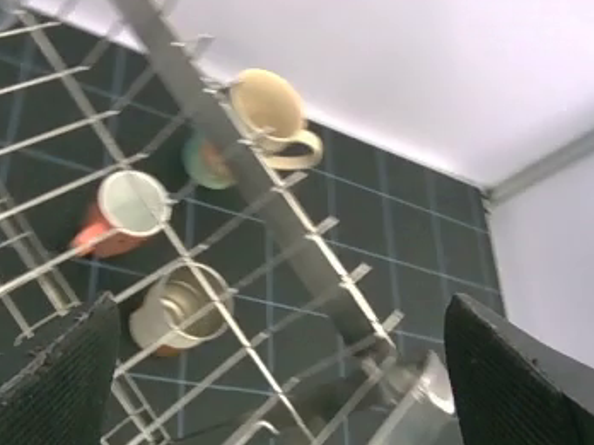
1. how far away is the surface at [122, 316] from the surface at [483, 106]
I get 24.6 inches.
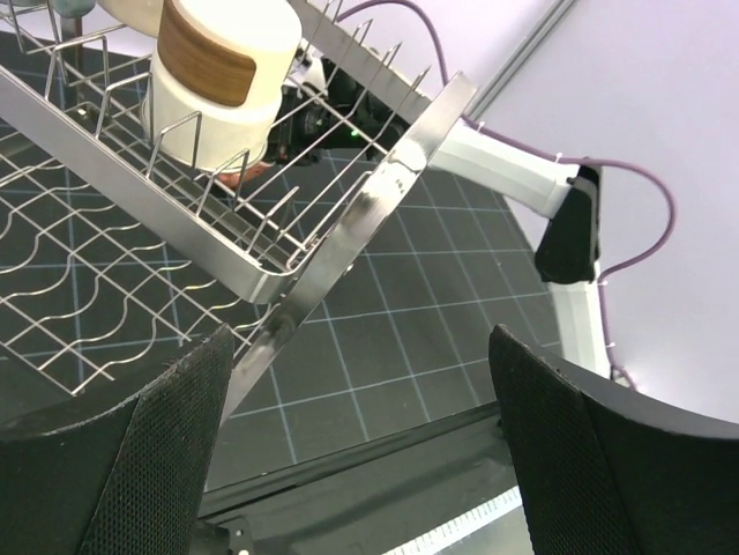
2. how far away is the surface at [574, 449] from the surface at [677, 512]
I get 1.1 inches.
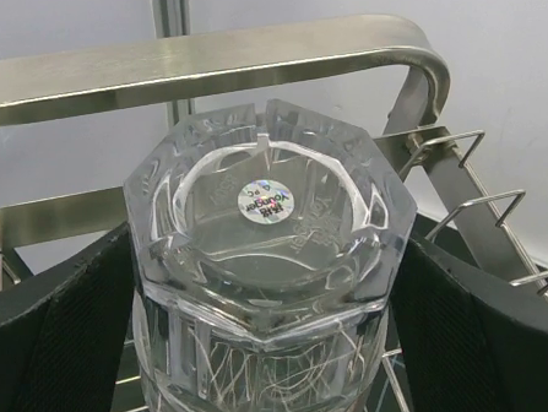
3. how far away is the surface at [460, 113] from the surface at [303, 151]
I get 16.6 inches.
